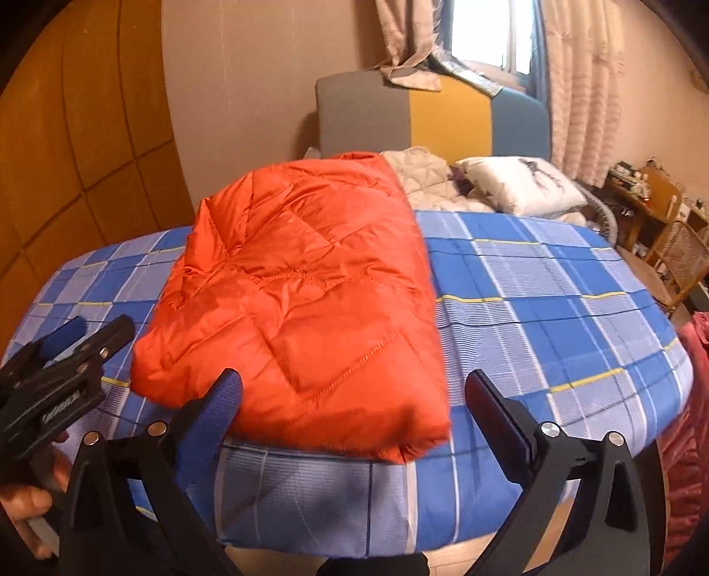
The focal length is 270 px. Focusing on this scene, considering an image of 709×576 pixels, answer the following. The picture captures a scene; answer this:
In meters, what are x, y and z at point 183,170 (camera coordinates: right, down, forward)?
(-1.060, -0.789, 1.330)

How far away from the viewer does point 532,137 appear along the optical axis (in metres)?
0.95

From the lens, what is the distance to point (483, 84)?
0.85m

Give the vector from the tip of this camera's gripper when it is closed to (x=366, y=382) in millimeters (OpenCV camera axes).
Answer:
(6, 13, 24)

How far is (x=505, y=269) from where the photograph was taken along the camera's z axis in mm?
415

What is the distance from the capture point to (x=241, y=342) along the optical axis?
153 millimetres

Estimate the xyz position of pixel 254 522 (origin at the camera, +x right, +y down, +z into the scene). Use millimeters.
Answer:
(-85, 192, 163)

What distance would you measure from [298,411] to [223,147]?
1616mm

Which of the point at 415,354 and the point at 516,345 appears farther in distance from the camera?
the point at 516,345

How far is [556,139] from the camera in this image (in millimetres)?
951

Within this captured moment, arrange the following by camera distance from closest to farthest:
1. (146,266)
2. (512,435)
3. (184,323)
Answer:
(512,435), (184,323), (146,266)

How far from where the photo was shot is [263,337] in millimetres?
159

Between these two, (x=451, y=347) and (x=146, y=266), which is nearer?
(x=451, y=347)

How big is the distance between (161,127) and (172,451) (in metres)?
1.73

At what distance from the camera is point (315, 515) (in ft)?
0.57

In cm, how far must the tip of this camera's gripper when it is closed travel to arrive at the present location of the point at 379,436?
5.3

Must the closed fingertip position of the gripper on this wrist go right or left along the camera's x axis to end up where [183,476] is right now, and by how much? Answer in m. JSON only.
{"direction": "left", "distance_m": 0.051}

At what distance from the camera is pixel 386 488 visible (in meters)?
0.19

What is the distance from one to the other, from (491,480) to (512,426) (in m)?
0.19

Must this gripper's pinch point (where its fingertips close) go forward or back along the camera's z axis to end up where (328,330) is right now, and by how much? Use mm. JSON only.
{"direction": "forward", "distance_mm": 36}

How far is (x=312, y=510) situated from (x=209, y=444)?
163 millimetres

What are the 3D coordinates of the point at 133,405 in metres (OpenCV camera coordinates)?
(-0.271, 0.133, 0.234)

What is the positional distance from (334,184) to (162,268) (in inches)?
15.77

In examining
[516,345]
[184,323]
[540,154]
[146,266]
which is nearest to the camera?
[184,323]

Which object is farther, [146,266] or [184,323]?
[146,266]

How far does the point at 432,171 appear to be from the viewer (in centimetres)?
91.3

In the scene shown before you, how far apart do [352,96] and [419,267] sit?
1039 millimetres
